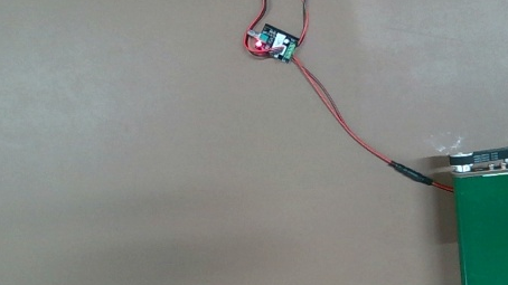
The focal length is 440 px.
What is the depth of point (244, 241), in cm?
59.2
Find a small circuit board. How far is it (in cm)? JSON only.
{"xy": [283, 44], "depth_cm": 56.0}
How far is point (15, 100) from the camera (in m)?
0.599
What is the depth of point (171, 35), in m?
0.579
